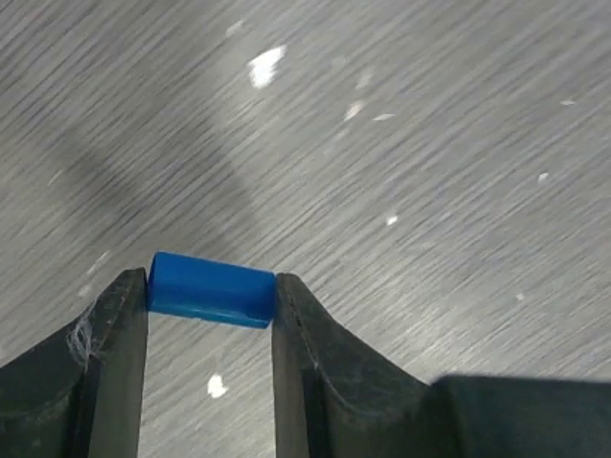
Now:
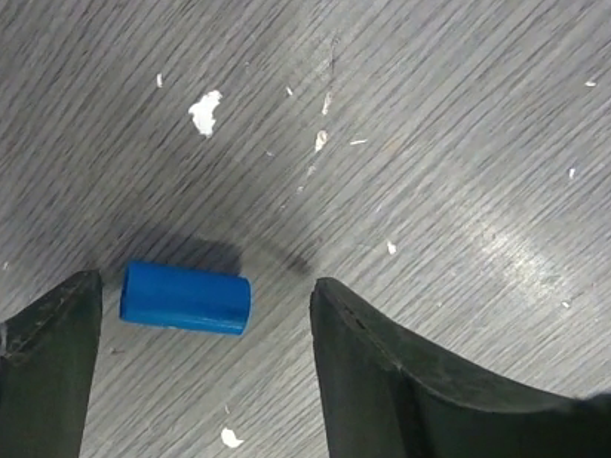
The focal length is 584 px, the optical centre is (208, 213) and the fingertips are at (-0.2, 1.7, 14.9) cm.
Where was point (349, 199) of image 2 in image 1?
[367, 166]
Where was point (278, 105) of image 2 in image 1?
[326, 71]
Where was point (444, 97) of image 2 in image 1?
[458, 90]
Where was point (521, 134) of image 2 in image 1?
[509, 136]
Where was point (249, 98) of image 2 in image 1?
[305, 60]
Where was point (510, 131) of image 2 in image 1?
[502, 130]
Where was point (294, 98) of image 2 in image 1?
[341, 67]
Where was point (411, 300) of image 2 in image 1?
[395, 274]
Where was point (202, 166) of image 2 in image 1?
[249, 116]
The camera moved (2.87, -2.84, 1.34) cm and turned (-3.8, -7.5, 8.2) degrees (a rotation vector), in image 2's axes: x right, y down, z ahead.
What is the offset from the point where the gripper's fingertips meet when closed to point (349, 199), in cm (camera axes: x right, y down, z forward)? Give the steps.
Match in image 1: (367, 166)
Lens distortion: small
With the camera's turn undone = (367, 166) rotated by (3.8, 7.5, -8.2) degrees = (442, 95)
Parallax in y = 95 - 199 = -104 px
Pixels from centre = 95 - 213 = -118 px
Depth = (focal length * move down - pixels from centre * move ahead) / parallax = (584 * (-2.84) - (-118) * 1.34) / (-104) = (-1658.56 - (-158.12)) / (-104) = -1500.44 / (-104) = 14.4 cm
Right of the camera = (x - centre x) * depth / focal length = (349 - 208) * 14.4 / 584 = 3.5 cm
Down from the camera = (y - centre y) * depth / focal length = (199 - 213) * 14.4 / 584 = -0.3 cm
From the fingertips = (right, down, depth) - fingertips = (3.5, -0.3, 14.4) - (-0.2, 1.7, 14.9) = (3.7, -2.0, -0.5) cm
Is that point where the fingertips would close? maybe
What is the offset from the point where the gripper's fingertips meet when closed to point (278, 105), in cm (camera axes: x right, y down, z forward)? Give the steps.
Match in image 1: (326, 71)
Lens distortion: small
With the camera's turn undone = (326, 71) rotated by (3.8, 7.5, -8.2) degrees = (385, 2)
Parallax in x = 385 - 278 = 107 px
Pixels from centre = 385 - 208 = 177 px
Depth = (focal length * move right - pixels from centre * move ahead) / parallax = (584 * 2.87 - 177 * 1.34) / 107 = (1676.08 - 237.18) / 107 = 1438.9 / 107 = 13.4 cm
Right of the camera = (x - centre x) * depth / focal length = (278 - 208) * 13.4 / 584 = 1.6 cm
Down from the camera = (y - centre y) * depth / focal length = (105 - 213) * 13.4 / 584 = -2.5 cm
From the fingertips = (right, down, depth) - fingertips = (1.6, -2.5, 13.4) - (-0.2, 1.7, 14.9) = (1.8, -4.2, -1.5) cm
Is that point where the fingertips would close? no
